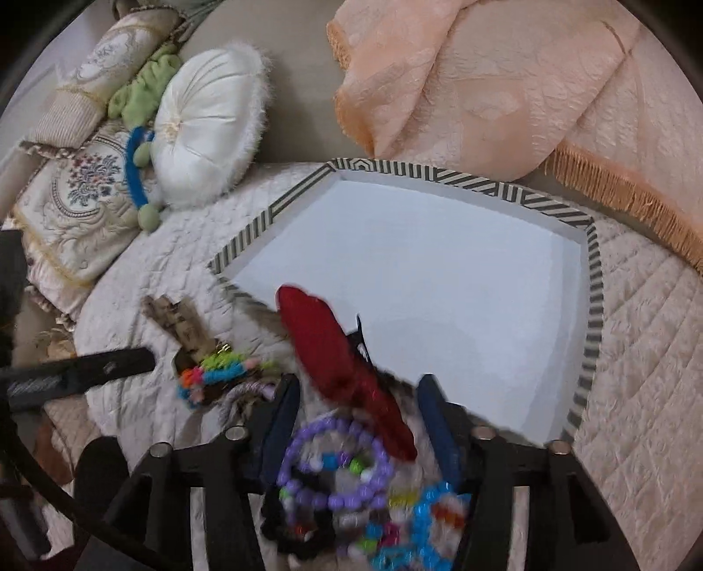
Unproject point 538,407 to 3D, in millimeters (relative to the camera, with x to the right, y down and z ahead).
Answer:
(120, 62, 138)

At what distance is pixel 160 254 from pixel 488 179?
1.617 ft

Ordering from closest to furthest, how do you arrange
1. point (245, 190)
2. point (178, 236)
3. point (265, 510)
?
point (265, 510) → point (178, 236) → point (245, 190)

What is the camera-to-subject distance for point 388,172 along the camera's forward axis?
0.30 meters

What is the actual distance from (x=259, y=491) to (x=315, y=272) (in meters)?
0.21

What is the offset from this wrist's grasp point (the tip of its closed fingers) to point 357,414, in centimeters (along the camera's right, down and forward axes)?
(0.2, 2.9, 3.5)

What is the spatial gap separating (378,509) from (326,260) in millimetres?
212

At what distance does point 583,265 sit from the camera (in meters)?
0.19

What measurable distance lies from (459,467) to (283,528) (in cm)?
12.8

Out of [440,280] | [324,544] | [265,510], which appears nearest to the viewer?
[324,544]

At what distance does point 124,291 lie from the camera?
0.35 m

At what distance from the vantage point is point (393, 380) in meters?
0.17

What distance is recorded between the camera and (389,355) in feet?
0.61

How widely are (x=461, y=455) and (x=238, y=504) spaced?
2.45 inches

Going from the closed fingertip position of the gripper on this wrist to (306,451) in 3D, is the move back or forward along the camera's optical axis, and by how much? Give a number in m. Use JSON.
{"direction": "forward", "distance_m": 0.030}

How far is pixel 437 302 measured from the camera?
202 mm

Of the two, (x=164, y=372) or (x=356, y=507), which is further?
(x=164, y=372)

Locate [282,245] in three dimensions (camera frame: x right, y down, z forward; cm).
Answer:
(-7.9, -7.4, 28.8)

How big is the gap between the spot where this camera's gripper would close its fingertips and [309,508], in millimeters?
86

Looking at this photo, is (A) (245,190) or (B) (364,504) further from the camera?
(A) (245,190)

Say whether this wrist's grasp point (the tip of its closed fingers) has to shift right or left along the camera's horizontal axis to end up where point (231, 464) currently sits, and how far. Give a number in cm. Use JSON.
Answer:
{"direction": "left", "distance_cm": 3.5}

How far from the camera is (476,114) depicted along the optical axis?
24.0 centimetres

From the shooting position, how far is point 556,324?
0.17m

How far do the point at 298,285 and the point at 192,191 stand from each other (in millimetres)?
376

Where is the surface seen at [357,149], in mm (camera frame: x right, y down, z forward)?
(8, -282, 411)

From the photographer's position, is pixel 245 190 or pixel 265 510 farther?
pixel 245 190

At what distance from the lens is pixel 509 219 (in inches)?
9.32
